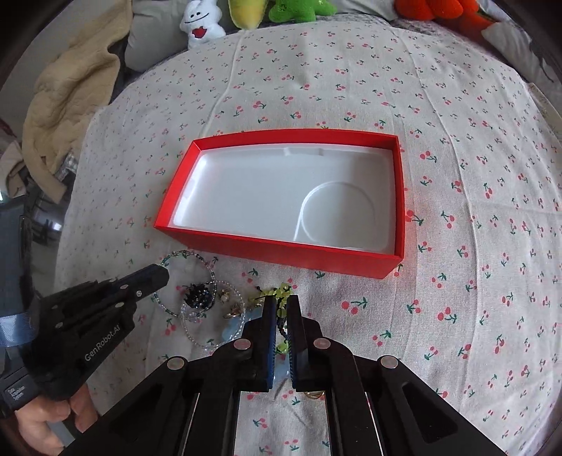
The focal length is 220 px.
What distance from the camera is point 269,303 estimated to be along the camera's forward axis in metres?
0.103

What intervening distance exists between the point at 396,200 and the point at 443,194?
0.084 m

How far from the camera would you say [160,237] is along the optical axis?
0.690 ft

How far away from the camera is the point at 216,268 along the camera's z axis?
19.0 cm

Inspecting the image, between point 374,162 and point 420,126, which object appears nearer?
point 374,162

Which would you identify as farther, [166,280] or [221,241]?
[166,280]

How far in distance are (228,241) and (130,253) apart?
6.52 inches

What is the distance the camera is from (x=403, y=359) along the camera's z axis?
130 mm

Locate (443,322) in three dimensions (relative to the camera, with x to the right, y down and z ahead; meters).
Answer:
(0.125, 0.059, 0.127)

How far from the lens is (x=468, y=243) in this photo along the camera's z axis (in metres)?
0.136

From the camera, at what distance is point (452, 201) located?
0.150 metres

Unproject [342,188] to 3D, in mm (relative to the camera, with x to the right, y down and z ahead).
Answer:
(42, -41, 144)

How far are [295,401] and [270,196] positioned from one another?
6.27 inches

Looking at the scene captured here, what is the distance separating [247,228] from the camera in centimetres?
15.1

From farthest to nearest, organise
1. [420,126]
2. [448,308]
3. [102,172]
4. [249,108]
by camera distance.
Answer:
[102,172], [249,108], [420,126], [448,308]

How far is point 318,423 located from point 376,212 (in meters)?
0.161

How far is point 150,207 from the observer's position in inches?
8.93

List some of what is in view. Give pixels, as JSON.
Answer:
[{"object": "red box", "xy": [281, 253]}, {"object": "green-beaded chain", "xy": [164, 261]}, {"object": "yellow-green bracelet", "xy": [277, 293]}]
